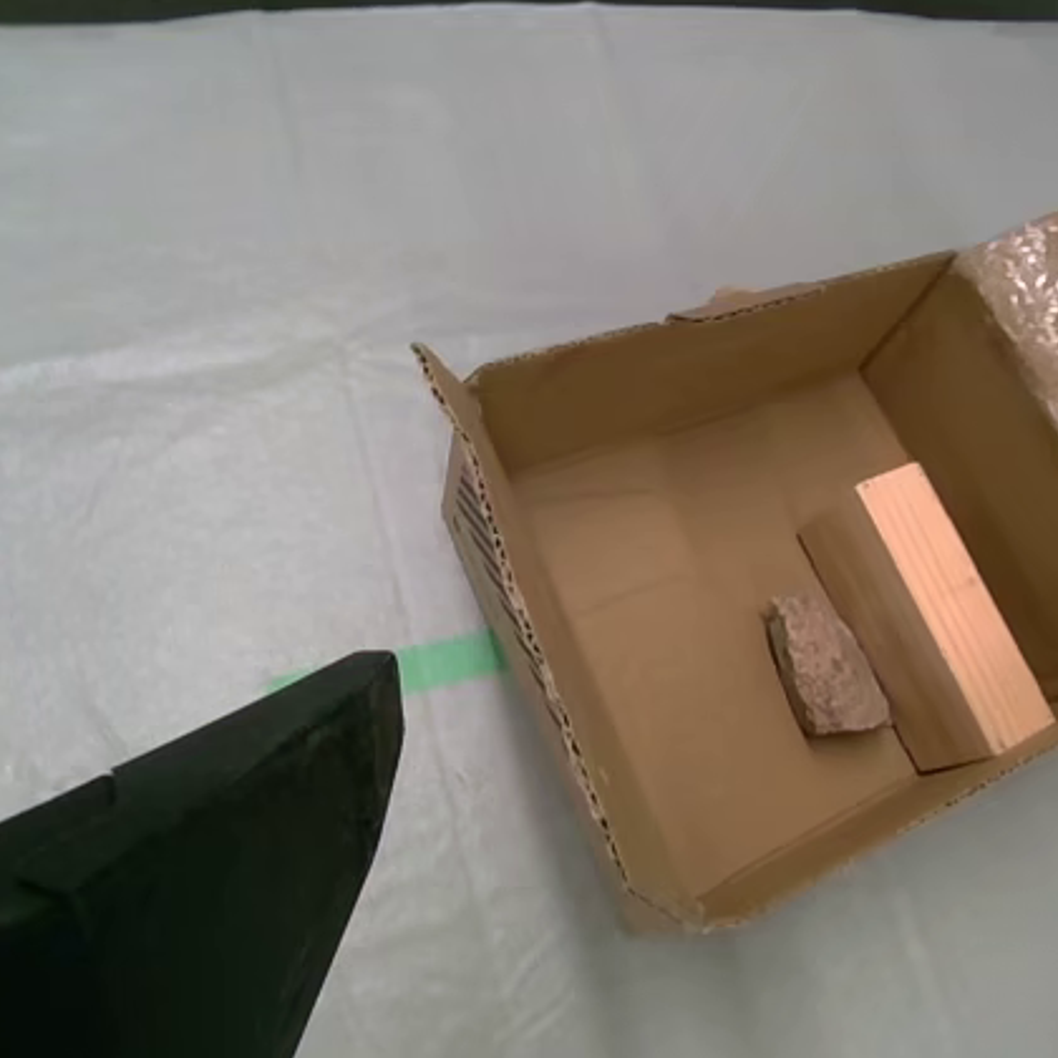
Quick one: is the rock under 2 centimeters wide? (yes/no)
no
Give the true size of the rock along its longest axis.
~6.2 centimeters
